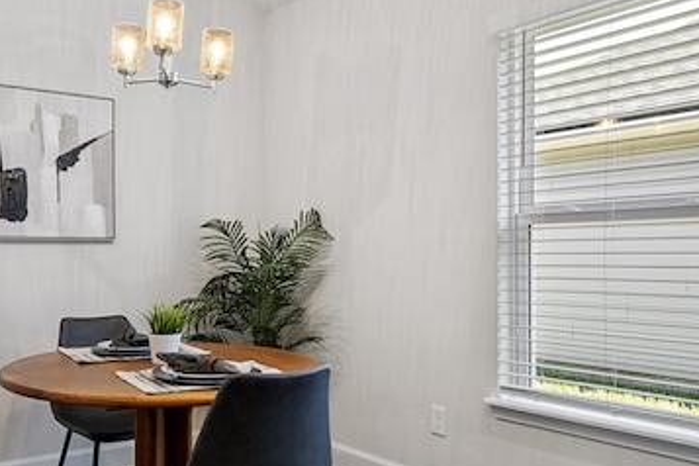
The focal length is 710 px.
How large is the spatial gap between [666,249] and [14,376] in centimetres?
217

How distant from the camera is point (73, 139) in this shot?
336 cm

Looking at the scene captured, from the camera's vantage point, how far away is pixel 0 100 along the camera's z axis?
10.3 feet

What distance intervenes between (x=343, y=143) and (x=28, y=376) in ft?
6.90

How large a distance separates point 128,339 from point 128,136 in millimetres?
1398

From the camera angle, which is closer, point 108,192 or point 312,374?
point 312,374

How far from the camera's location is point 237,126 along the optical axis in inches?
161

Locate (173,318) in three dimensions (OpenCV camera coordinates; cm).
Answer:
(-60, 29, 237)

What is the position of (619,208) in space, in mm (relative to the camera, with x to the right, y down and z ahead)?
(936, -80, 2684)

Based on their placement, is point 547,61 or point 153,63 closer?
point 547,61

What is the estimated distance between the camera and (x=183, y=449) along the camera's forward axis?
7.44 ft

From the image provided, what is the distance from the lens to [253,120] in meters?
4.18

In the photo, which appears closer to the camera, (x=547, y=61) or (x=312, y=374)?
(x=312, y=374)

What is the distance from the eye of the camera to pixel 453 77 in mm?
3203

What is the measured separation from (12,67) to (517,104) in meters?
2.25

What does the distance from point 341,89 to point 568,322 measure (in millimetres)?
1659

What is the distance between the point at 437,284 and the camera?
3.23m

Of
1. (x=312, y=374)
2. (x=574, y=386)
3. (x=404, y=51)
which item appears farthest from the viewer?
(x=404, y=51)

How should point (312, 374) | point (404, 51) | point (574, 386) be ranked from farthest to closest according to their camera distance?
1. point (404, 51)
2. point (574, 386)
3. point (312, 374)

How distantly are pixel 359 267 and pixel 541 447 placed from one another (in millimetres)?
1231

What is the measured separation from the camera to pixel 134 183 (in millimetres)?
3625

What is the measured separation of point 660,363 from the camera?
8.45ft

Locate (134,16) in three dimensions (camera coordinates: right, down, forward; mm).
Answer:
(-1126, -1128, 3658)
